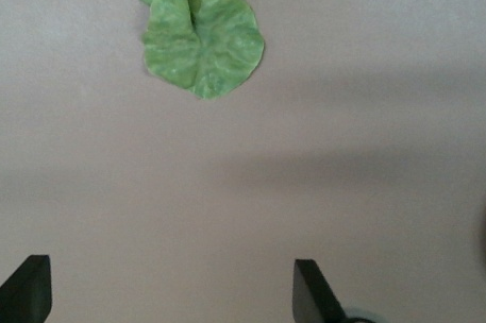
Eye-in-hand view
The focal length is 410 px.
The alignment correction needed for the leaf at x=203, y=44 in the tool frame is 14 millimetres to the right and 118 millimetres up.
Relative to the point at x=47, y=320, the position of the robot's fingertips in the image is higher.
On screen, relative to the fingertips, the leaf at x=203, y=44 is higher.
